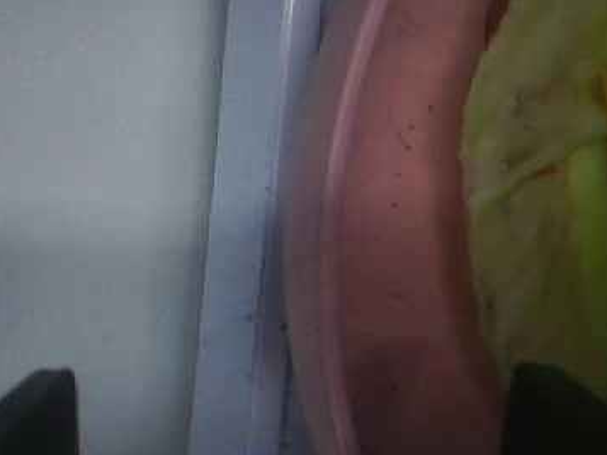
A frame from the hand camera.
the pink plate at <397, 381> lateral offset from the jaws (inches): 0.9 to the right
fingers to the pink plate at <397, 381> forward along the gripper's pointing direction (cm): 5.5
